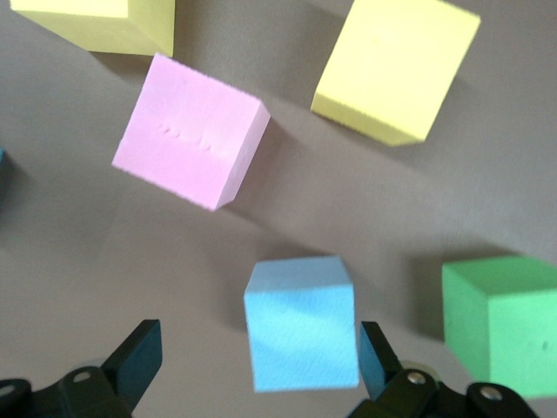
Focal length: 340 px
[request] Compared with the spot now at the image centre, does the pink block at (192, 131) slip out of the picture earlier or later when the camera turns left?
[reply] later
[request] In an unmirrored copy of the camera image, which side of the light blue block at (302, 323) would the pink block at (192, 131) appear on: right or left?
[reply] left
[request] If a scanner read this picture from top to bottom, which of the green block at (505, 323) or the pink block at (192, 131) would get scanned first?
[reply] the pink block
[request] Would shifting the green block at (505, 323) a little to the right in the picture bring it closer to the light blue block at (302, 323) there?
[reply] no
[request] In a NumPy image array indexed as img[row, col] with row 0 at the top, is the row index of the pink block at (192, 131) larger than that of the light blue block at (302, 323)?
[reply] no
[request] Which way, left or right, would I slide the gripper in a photo edit to move it toward the green block at (505, 323)?
[reply] right
